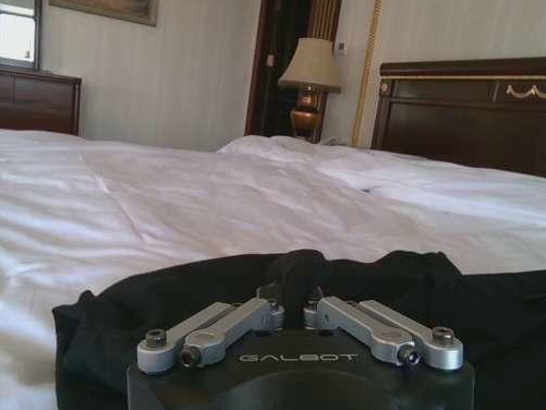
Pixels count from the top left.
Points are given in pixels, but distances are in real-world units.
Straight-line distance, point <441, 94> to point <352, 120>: 0.7 m.
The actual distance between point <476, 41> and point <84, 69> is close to 2.8 m.
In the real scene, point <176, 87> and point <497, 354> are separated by 3.7 m, point to point.
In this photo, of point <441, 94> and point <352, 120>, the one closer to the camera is point <441, 94>.
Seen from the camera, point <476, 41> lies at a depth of 2.2 m.
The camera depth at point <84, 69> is 3.3 m.
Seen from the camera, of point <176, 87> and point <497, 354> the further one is point <176, 87>.
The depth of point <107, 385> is 0.3 m.
